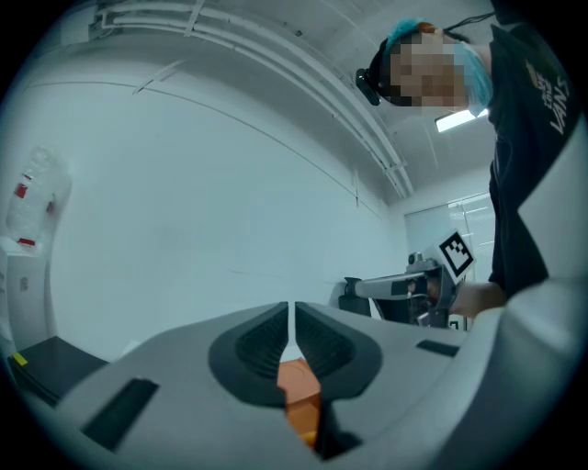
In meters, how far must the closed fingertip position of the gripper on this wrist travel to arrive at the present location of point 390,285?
0.144

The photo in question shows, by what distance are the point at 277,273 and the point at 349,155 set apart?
215.5 cm

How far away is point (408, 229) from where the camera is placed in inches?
87.83

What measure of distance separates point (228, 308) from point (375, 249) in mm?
1930

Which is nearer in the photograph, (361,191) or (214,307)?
(214,307)

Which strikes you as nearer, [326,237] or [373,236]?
[326,237]

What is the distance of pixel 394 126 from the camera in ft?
5.938

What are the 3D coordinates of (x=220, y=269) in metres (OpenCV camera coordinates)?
(-0.391, 0.186, 0.667)

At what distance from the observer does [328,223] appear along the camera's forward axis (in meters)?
1.271

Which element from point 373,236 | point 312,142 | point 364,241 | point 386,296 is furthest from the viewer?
point 373,236

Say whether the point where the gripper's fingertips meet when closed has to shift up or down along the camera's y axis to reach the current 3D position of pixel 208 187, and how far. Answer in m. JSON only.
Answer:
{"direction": "up", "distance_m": 0.322}

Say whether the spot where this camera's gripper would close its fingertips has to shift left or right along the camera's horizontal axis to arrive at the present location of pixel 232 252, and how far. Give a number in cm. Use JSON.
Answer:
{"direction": "left", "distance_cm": 34.8}

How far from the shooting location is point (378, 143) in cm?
153.0

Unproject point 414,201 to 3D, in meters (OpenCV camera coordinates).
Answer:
(2.413, -0.659, 2.222)

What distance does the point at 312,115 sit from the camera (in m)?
1.628

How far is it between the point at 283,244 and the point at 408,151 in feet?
11.646

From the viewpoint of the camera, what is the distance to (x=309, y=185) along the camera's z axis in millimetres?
1216

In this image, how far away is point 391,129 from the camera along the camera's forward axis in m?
1.897

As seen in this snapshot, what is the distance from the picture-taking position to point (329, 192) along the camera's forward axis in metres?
1.382

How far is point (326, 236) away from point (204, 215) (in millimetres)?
956

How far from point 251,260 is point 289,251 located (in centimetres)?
28.3

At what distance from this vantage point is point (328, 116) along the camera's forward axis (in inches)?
77.19

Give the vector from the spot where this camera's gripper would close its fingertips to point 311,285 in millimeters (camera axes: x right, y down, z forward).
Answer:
(126, 334, 904)

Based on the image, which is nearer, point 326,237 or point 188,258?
point 188,258

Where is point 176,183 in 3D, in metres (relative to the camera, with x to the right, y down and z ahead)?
(-0.639, -0.280, 0.596)

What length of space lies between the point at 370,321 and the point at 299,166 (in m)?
1.307

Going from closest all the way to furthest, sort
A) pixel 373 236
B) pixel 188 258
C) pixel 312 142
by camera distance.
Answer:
pixel 188 258 → pixel 312 142 → pixel 373 236
